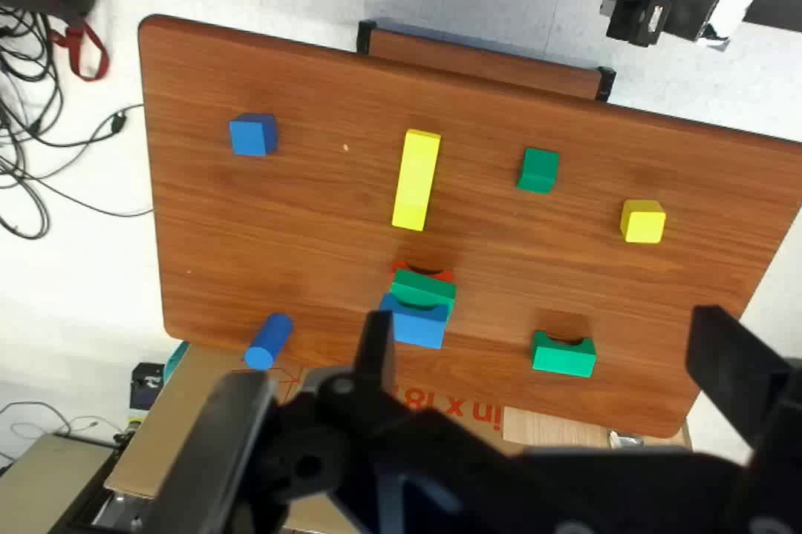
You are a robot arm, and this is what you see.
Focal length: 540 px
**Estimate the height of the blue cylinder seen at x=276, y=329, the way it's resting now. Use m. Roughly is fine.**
0.06

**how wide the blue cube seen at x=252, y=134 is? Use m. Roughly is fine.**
0.04

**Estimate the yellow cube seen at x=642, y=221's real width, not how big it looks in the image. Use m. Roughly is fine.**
0.04

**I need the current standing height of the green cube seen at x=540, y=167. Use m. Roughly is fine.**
0.02

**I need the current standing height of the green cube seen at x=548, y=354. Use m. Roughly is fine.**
0.03

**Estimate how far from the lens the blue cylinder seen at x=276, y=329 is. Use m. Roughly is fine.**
0.56

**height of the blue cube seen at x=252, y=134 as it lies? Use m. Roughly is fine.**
0.03

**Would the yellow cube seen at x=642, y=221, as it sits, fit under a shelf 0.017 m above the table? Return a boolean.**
false

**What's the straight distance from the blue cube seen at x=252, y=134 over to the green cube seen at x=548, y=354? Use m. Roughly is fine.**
0.34

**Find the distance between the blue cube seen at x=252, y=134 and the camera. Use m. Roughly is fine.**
0.46

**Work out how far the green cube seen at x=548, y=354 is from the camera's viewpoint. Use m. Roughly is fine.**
0.54

